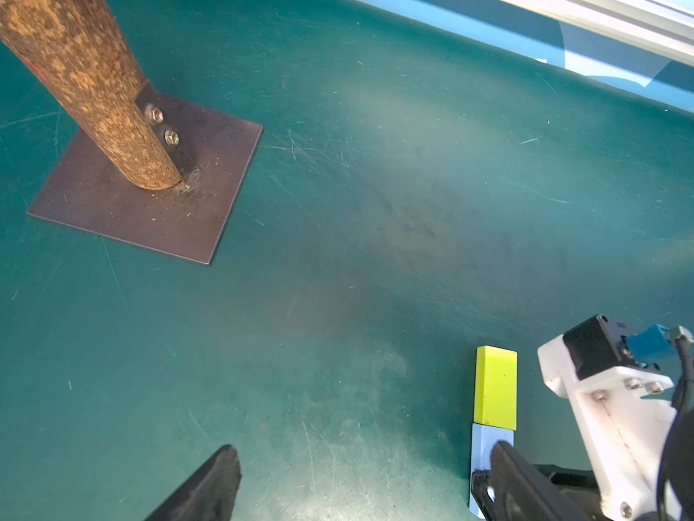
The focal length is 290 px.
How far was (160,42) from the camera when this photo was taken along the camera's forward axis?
316 mm

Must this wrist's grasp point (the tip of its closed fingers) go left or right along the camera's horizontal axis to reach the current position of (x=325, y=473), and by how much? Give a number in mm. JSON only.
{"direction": "left", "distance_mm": 21}

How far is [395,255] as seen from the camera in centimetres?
26.8

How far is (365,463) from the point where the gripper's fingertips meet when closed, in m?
0.150

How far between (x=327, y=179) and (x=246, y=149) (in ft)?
0.261

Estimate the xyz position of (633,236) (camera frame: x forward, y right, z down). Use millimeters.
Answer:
(302, 315, -24)

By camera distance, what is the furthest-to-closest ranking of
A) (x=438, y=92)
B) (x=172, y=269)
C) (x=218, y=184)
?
(x=438, y=92)
(x=218, y=184)
(x=172, y=269)

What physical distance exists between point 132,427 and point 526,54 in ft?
1.820

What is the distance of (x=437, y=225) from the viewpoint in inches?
11.10

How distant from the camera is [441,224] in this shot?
0.283 m

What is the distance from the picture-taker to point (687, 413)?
104mm

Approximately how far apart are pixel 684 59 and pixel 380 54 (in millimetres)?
337

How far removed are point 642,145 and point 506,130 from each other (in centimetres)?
18.2

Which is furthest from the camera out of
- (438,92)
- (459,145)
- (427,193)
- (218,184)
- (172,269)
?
(438,92)

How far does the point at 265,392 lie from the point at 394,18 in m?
0.413

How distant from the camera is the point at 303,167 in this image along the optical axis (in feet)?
0.943

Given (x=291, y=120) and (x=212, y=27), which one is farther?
(x=212, y=27)

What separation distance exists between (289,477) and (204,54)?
0.373m

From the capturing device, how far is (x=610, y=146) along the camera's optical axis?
33.8 cm

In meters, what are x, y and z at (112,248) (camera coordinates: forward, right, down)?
(0.247, -0.187, -0.009)

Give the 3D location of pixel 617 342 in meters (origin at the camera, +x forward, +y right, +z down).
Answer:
(0.134, 0.134, 0.038)

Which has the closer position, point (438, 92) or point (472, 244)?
point (472, 244)

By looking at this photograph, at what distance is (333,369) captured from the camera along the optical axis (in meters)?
0.232

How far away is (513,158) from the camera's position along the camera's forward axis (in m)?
0.318

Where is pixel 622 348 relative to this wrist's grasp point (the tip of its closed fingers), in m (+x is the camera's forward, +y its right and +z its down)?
(0.040, 0.129, -0.016)

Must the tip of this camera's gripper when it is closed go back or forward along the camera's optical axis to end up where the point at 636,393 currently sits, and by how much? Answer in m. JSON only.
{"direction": "forward", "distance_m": 0.038}
